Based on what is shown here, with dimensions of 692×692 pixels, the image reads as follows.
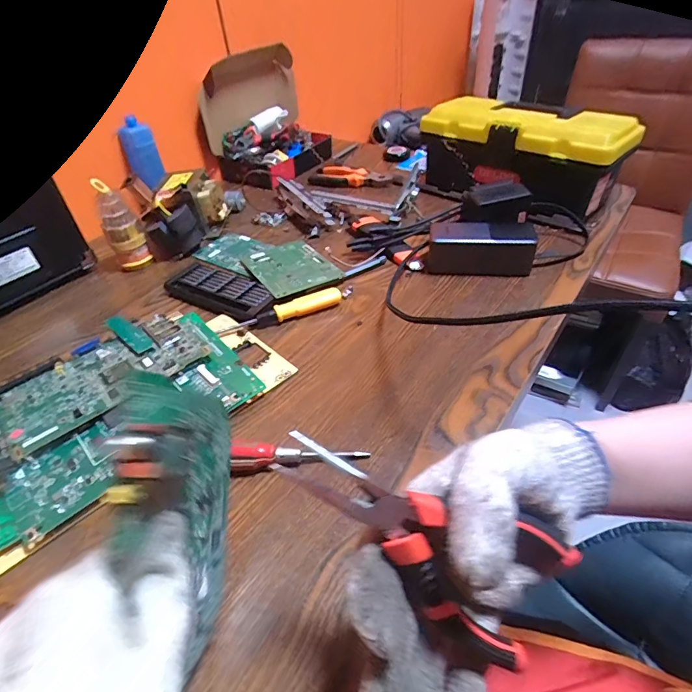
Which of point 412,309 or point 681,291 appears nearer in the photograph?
point 412,309

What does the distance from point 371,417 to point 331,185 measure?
522 millimetres

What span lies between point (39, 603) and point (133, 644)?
37mm

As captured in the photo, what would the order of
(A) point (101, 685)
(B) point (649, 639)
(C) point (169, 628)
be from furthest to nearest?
1. (B) point (649, 639)
2. (C) point (169, 628)
3. (A) point (101, 685)

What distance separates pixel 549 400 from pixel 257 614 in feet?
3.717

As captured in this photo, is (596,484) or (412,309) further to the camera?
(412,309)

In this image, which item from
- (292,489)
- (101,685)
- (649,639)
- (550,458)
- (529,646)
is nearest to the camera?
(101,685)

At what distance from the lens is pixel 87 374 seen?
0.419m

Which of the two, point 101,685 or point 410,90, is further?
point 410,90

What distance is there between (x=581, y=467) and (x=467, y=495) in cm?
9.4

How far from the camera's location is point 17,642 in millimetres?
152

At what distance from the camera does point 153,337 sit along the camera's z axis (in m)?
0.450

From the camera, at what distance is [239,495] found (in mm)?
347

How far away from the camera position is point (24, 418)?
380mm

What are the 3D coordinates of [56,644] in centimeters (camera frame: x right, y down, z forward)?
(-10.2, 10.5, 15.1)

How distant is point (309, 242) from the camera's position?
62.3 cm

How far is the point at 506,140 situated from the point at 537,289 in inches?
8.43

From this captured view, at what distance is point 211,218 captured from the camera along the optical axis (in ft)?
2.147

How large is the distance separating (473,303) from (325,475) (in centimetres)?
28.5

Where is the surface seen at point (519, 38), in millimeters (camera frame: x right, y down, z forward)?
(413, -734, 1021)

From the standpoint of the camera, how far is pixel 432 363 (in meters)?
0.438

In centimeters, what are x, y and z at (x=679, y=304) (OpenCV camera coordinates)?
(91.2, -11.5, 117.2)

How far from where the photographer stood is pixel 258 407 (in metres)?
0.409
